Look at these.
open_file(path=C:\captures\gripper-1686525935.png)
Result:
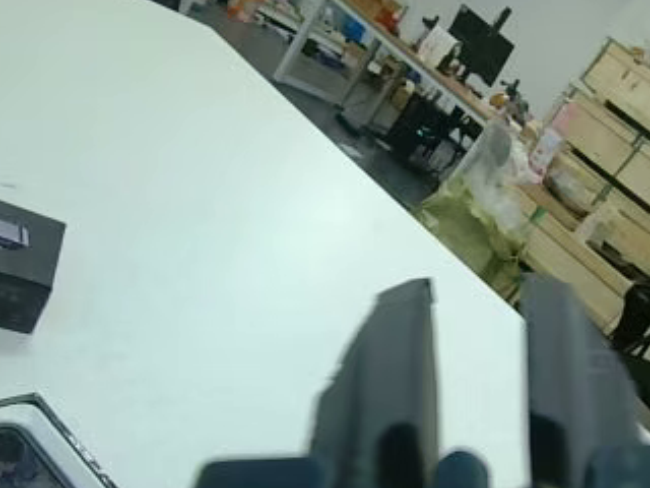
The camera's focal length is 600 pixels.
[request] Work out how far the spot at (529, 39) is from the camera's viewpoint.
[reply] approximately 172.0 in
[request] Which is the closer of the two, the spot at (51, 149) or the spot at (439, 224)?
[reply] the spot at (51, 149)
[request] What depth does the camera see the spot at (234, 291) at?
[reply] approximately 15.1 in
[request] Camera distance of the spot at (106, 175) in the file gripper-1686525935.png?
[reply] approximately 16.7 in
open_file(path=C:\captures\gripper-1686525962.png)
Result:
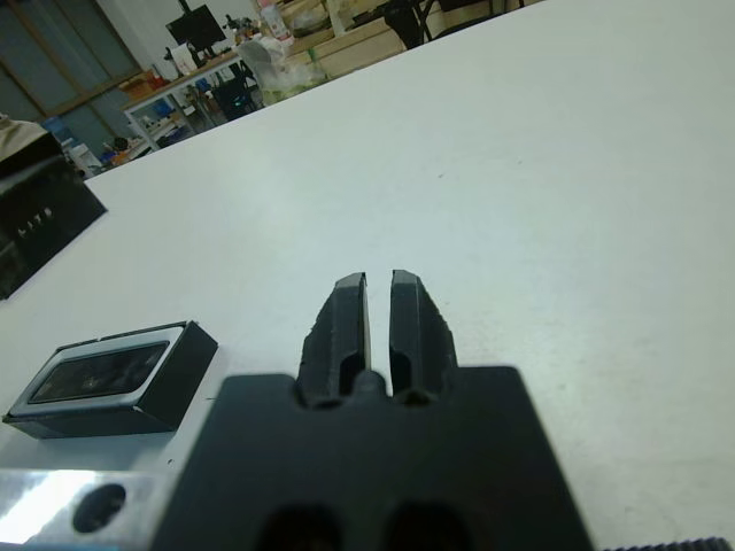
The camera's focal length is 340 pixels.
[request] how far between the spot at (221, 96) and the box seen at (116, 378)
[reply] approximately 159.3 in
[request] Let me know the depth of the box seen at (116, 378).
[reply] approximately 6.3 in
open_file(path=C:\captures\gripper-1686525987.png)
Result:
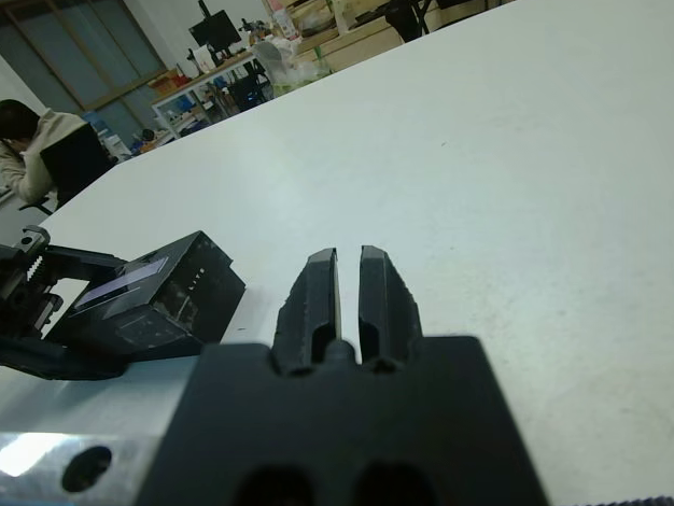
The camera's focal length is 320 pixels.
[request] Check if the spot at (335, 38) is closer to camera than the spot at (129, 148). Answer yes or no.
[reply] yes
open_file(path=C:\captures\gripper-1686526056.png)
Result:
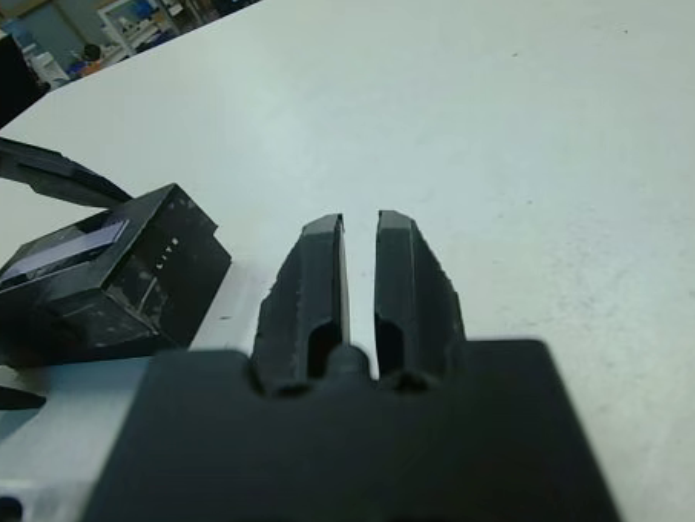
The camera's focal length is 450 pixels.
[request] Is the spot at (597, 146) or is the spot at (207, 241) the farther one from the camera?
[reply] the spot at (207, 241)
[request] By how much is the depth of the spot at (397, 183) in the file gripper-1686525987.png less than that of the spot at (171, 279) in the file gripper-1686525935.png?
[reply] 5.7 in
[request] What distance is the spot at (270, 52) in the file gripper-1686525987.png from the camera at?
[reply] approximately 96.8 in
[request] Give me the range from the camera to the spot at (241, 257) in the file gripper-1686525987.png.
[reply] approximately 9.1 in
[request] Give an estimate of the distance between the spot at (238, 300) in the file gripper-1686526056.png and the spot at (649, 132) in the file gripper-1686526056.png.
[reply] approximately 6.2 in
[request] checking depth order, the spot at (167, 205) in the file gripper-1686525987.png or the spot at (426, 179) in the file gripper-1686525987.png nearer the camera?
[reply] the spot at (426, 179) in the file gripper-1686525987.png
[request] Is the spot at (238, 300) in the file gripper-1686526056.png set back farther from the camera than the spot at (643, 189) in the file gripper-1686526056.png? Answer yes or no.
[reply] yes
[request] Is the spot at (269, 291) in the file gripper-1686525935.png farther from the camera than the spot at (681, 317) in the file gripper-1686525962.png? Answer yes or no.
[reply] yes
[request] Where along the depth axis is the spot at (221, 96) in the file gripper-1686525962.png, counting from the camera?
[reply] approximately 132.5 in
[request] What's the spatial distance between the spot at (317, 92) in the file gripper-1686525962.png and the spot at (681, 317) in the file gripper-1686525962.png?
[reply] approximately 22.1 in
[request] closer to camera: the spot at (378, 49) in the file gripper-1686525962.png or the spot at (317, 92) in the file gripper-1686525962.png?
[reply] the spot at (317, 92) in the file gripper-1686525962.png
